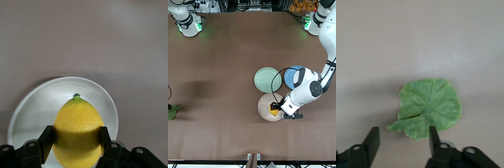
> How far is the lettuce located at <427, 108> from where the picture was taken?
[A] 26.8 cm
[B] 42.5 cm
[A]
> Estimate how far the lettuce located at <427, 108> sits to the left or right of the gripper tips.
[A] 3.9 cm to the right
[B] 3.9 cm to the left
[A]
